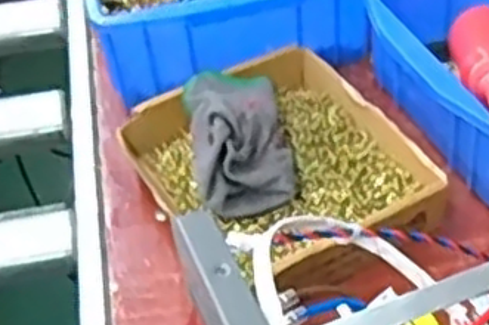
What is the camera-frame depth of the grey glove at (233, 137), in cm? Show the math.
Edges: (240, 77), (240, 219)
True size across the view ≈ 9.2 cm
Apparent size = 219 - 77 = 142 px
Focal length ≈ 870 px
Distance from the camera = focal length · true size / apparent size = 870 · 9.2 / 142 = 56.4 cm
